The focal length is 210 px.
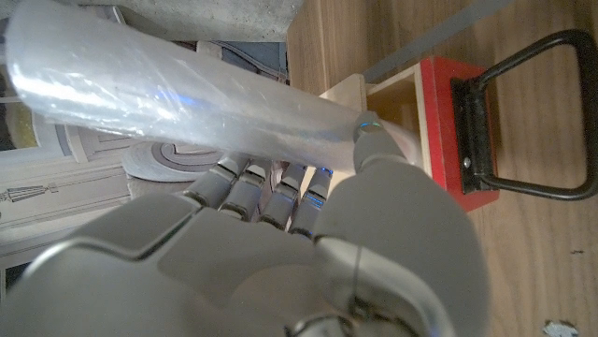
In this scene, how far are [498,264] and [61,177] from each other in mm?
686

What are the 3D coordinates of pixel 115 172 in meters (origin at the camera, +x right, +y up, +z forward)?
(-0.385, 0.005, 0.431)

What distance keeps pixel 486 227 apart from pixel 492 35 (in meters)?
0.167

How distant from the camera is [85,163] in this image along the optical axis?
1.337 ft

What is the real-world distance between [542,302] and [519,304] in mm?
18

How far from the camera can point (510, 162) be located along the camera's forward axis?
0.187 meters

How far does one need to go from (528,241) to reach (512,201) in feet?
0.110

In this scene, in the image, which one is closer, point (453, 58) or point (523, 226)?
point (523, 226)

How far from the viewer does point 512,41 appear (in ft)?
0.581

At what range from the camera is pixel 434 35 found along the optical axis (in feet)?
0.762

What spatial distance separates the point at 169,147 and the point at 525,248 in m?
0.573

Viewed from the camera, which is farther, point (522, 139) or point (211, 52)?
point (211, 52)

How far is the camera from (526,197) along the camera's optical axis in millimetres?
181

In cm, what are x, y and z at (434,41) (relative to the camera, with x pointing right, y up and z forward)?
(15.0, 13.8, 23.2)

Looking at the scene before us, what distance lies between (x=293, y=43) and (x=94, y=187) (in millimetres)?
530

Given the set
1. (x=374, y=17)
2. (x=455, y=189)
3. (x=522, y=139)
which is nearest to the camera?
(x=455, y=189)

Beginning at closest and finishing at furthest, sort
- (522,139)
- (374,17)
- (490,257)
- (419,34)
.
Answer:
(522,139) → (490,257) → (419,34) → (374,17)

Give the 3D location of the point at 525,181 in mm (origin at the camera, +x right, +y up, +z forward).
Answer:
(195, -5, 180)

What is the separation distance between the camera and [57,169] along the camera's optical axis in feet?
1.290

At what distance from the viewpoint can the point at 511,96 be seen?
182 millimetres

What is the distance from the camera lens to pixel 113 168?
1.401 feet

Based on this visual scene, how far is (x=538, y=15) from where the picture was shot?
0.532 feet

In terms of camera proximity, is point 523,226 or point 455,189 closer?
point 455,189
